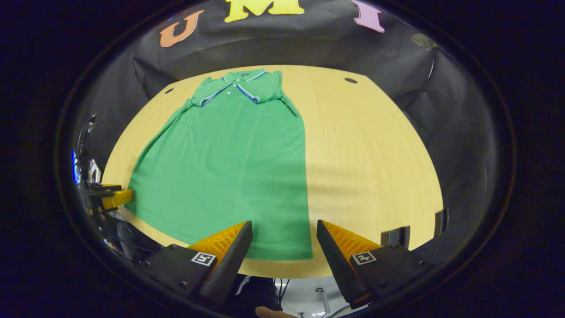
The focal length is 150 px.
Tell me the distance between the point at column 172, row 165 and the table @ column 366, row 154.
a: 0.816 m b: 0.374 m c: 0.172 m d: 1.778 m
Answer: b: 0.374 m
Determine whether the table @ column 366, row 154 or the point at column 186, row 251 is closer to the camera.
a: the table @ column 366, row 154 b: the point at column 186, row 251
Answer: b: the point at column 186, row 251
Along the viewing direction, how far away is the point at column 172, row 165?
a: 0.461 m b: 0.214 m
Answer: b: 0.214 m
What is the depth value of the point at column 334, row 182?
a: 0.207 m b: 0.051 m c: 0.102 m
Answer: a: 0.207 m
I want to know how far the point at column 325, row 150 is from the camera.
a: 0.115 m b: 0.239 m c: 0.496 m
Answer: b: 0.239 m
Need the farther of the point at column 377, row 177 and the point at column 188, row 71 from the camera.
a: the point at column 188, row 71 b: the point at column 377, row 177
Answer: a: the point at column 188, row 71
